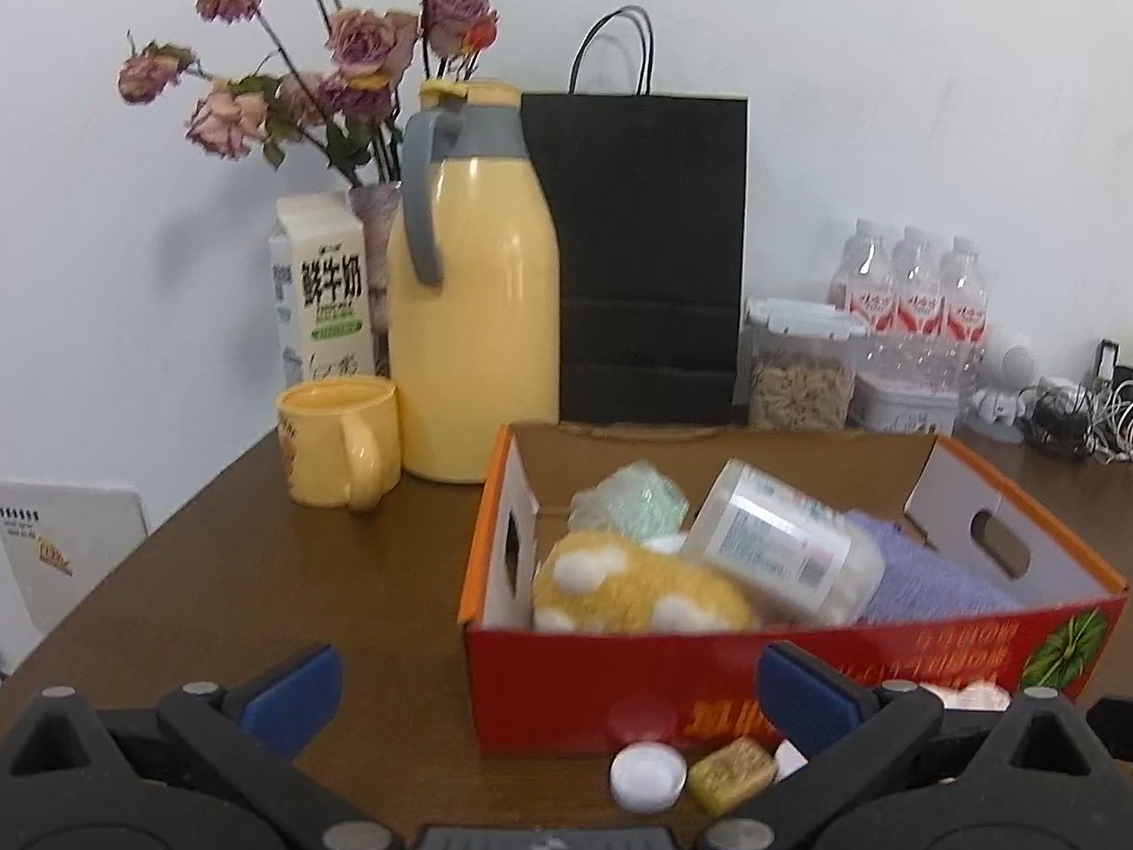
> Would sliding the yellow plush toy a little leftward in the image bring it nearer to the yellow mug?
yes
> If a cord tied at the lens exactly reached the yellow mug, would it be too short for the yellow plush toy?
no
> Would the yellow mug have a smaller row number than the tan block near (734,771) in an image array where row 0 is the top?
yes
> Sorting items by how far they are from the camera, closest first, does the yellow thermos jug come after the white cap near (647,775)?
yes
